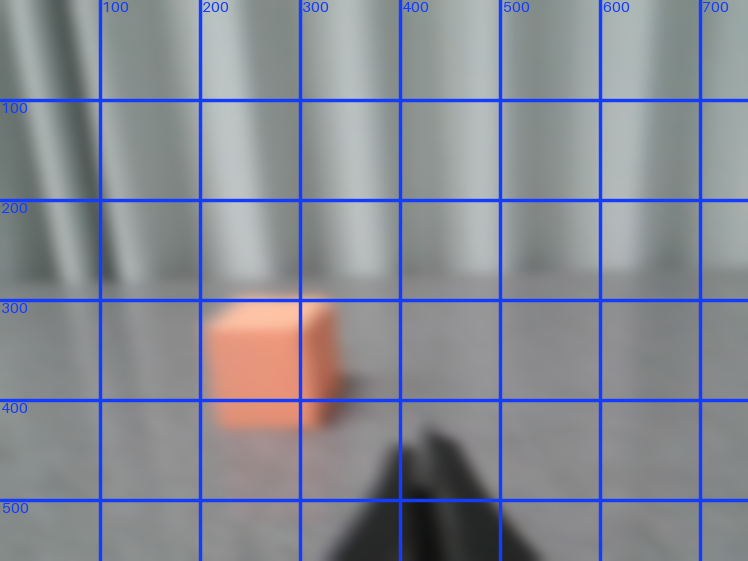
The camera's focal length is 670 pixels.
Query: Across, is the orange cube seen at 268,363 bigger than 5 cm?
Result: Yes.
